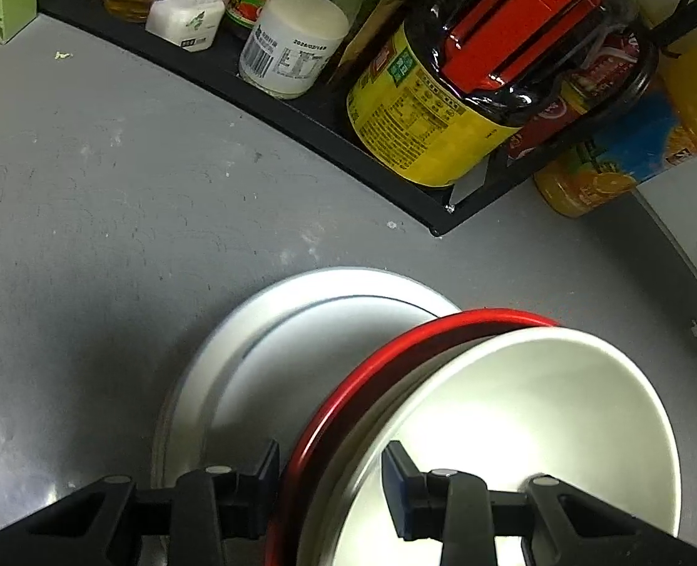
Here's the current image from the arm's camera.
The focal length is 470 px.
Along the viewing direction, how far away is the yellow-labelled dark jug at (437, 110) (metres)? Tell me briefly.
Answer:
About 0.239 metres.
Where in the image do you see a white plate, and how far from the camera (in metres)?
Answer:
(274, 330), 0.195 metres
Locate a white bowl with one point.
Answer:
(525, 423)
